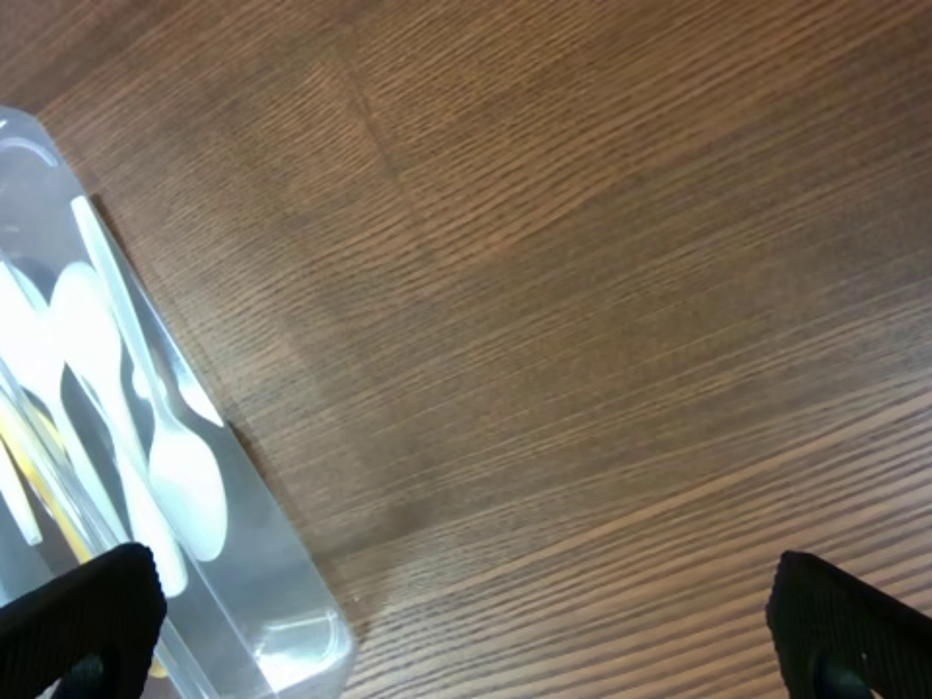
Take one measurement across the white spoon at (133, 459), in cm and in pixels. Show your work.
Actual span ≈ 15.7 cm
Opposite edges: (64, 273), (182, 589)
Span in pixels = sqrt((182 - 64)^2 + (589 - 273)^2) = 337 px
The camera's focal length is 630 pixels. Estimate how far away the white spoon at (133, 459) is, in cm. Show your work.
Distance = focal length * actual span / span in pixels = 630 * 15.7 / 337 = 29.4 cm
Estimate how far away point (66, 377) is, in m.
0.288
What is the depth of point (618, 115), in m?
0.230
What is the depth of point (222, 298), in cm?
27.2
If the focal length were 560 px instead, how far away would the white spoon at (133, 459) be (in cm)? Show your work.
Distance = focal length * actual span / span in pixels = 560 * 15.7 / 337 = 26.1 cm
